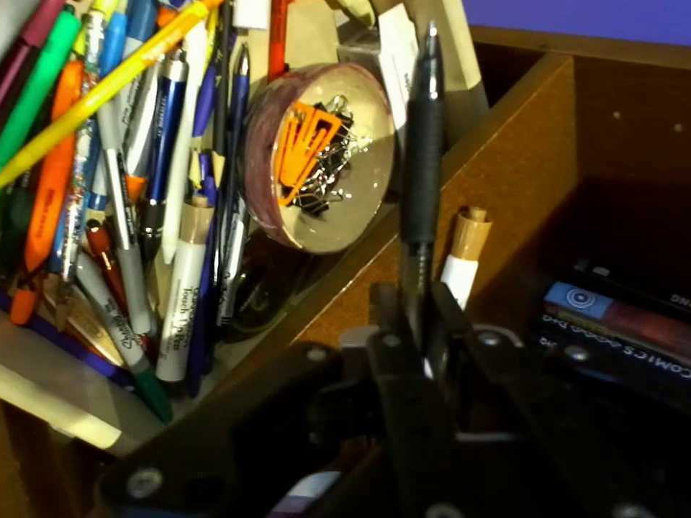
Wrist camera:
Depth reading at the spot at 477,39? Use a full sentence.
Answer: Judging by eye, the spot at 477,39 is 33.0 cm from the camera.
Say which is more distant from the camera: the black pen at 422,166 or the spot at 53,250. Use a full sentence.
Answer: Out of the black pen at 422,166 and the spot at 53,250, the one further from the camera is the spot at 53,250.
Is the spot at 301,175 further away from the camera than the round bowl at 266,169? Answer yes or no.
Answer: Yes
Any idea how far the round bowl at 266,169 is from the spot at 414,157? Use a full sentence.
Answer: Measured point to point, the round bowl at 266,169 and the spot at 414,157 are 13.0 cm apart.
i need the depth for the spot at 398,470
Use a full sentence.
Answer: The spot at 398,470 sits 7.8 cm from the camera.
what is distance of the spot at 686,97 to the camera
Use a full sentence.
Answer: Judging by eye, the spot at 686,97 is 26.4 cm from the camera.
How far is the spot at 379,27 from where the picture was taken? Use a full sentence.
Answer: Looking through the camera, the spot at 379,27 is about 30.3 cm away.
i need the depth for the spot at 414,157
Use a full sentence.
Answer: The distance between the lens and the spot at 414,157 is 15.2 cm.
